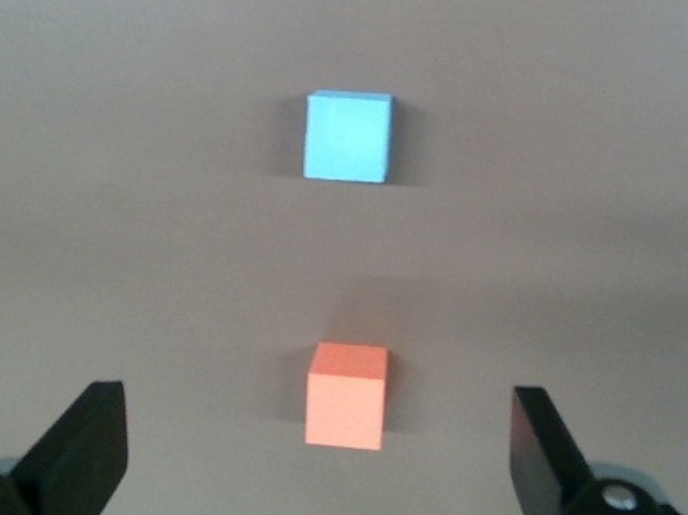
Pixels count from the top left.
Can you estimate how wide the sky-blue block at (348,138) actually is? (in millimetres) About 61 millimeters
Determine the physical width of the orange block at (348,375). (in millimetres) About 62 millimeters
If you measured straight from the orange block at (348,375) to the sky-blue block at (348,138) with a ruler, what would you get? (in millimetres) About 196 millimeters
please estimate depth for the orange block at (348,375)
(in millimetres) About 525 millimeters
